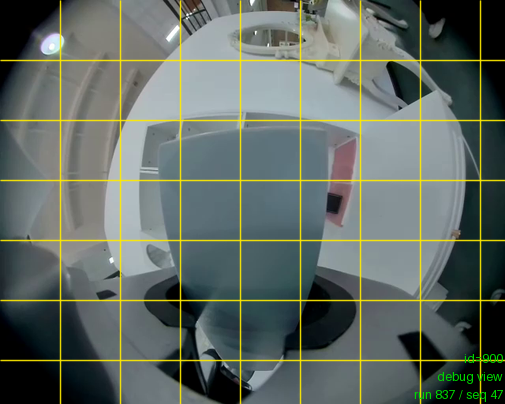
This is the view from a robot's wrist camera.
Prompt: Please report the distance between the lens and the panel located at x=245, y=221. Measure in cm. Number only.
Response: 5.5

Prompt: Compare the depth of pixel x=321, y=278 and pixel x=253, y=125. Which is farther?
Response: pixel x=253, y=125

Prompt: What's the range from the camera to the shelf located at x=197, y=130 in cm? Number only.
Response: 60.6

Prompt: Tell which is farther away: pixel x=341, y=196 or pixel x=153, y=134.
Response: pixel x=153, y=134

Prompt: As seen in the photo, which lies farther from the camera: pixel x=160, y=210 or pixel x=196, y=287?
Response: pixel x=160, y=210

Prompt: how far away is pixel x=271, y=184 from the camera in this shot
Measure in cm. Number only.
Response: 5.1

